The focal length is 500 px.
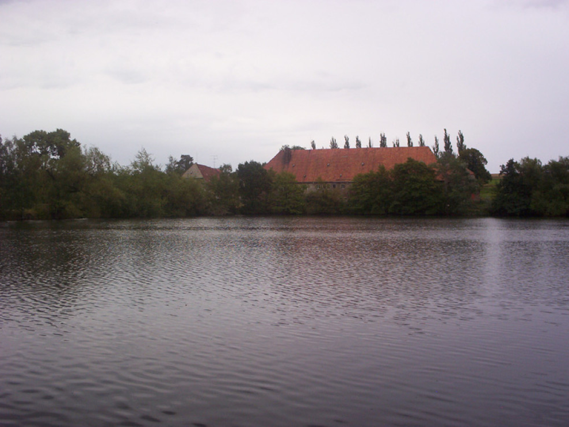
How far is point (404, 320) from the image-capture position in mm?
11470

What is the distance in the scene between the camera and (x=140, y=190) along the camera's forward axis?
259 feet

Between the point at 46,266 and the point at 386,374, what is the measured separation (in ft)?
55.4

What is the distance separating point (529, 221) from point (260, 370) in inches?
2542

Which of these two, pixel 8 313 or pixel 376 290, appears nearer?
pixel 8 313

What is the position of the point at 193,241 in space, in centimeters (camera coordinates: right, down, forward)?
(-628, 192, 3434)

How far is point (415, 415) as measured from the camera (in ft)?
21.2

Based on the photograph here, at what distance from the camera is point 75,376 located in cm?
787

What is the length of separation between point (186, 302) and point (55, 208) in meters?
61.3

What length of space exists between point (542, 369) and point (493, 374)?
0.93 m

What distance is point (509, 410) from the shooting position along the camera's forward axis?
661 cm

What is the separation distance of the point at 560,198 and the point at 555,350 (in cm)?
7752

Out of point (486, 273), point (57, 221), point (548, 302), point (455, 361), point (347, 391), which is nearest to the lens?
point (347, 391)

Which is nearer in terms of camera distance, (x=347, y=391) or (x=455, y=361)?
(x=347, y=391)

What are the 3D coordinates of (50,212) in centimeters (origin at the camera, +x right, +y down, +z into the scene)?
(-3166, -19, 6767)

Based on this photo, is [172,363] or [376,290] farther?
[376,290]

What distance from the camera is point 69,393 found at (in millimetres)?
7186

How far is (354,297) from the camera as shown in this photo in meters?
14.2

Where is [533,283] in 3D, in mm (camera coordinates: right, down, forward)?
(8391, 2357, 16864)

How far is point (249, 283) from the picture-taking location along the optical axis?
54.5ft

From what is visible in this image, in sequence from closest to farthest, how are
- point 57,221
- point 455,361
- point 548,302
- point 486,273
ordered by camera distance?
point 455,361, point 548,302, point 486,273, point 57,221

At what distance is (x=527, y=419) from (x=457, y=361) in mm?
2326

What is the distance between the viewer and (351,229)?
159 feet
